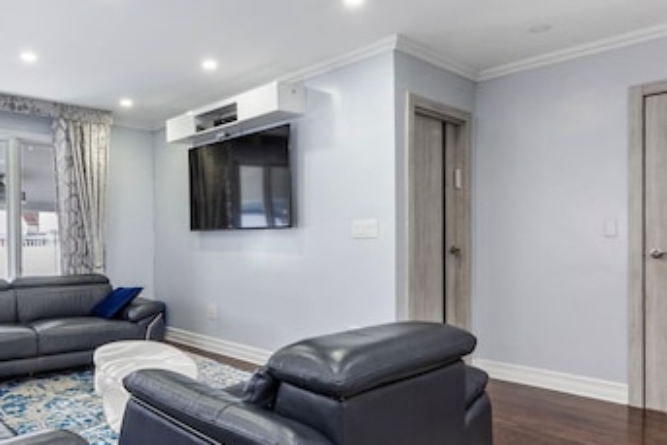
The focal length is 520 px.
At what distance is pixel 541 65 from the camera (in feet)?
14.4

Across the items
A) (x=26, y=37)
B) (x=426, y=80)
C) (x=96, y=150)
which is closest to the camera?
(x=26, y=37)

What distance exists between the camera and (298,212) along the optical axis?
174 inches

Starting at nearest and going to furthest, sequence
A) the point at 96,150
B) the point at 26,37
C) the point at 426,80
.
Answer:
the point at 26,37
the point at 426,80
the point at 96,150

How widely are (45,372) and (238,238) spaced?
6.78 feet

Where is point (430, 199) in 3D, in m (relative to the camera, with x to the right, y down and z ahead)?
(0.73, -0.18, 4.47)

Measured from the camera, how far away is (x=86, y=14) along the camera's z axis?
3049 millimetres

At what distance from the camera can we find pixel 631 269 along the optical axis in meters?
3.98

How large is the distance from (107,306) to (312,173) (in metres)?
2.23

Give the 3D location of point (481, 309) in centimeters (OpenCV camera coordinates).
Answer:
(117, 74, 464)

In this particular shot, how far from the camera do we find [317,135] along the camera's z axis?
4.29 meters

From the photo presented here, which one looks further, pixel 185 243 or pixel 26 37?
pixel 185 243

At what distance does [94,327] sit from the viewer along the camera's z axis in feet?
13.6

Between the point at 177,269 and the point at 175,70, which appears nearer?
the point at 175,70

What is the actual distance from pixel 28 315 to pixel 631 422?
4629 millimetres

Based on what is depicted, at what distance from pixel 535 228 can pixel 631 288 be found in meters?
0.74

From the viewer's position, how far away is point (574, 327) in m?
4.20

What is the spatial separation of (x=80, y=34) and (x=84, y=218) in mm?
2402

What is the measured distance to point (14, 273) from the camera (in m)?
4.84

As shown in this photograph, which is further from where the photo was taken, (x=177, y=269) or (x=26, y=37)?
(x=177, y=269)

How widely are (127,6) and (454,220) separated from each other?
3.02 metres

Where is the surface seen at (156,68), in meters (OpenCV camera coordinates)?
(-1.47, -1.26, 4.16)

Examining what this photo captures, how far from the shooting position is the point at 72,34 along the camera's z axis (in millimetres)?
3323
